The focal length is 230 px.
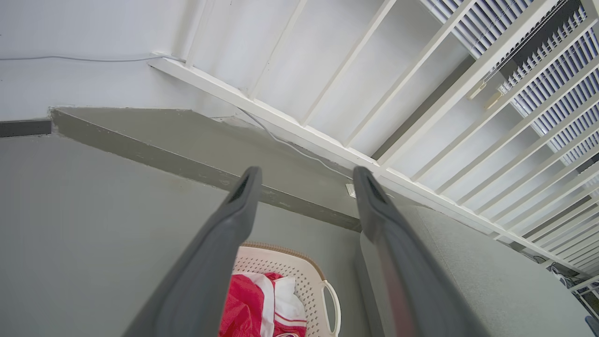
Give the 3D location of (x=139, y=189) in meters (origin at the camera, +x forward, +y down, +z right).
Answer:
(0.591, 0.075, -0.419)

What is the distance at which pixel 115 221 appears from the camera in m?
0.505

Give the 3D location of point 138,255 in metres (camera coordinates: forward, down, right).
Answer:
(0.482, 0.205, -0.348)

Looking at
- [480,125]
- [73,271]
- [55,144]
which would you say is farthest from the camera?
[480,125]

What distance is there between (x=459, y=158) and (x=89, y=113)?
1.454 metres

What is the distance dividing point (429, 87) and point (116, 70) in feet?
3.766

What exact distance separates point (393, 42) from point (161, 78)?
2.759ft

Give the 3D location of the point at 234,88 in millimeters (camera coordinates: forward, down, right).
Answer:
(711, -227, -201)

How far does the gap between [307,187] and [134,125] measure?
0.591m

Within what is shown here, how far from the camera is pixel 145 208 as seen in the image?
1.849 feet

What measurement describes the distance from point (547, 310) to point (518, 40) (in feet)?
2.502

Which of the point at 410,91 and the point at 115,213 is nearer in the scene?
the point at 115,213

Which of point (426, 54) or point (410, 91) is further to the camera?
point (410, 91)

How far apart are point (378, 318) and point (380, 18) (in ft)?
2.577

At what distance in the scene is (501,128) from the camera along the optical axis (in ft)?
3.351

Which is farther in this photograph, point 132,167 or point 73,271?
point 132,167

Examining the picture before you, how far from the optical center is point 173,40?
23.95 inches

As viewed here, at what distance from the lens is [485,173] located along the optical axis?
113.4cm

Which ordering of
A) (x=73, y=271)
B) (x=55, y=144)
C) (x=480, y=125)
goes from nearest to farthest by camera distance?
(x=73, y=271) → (x=55, y=144) → (x=480, y=125)

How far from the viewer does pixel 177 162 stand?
0.662 meters

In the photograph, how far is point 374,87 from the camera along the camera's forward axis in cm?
100.3

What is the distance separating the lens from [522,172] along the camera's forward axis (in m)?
1.141

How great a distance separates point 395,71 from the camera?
3.162 feet
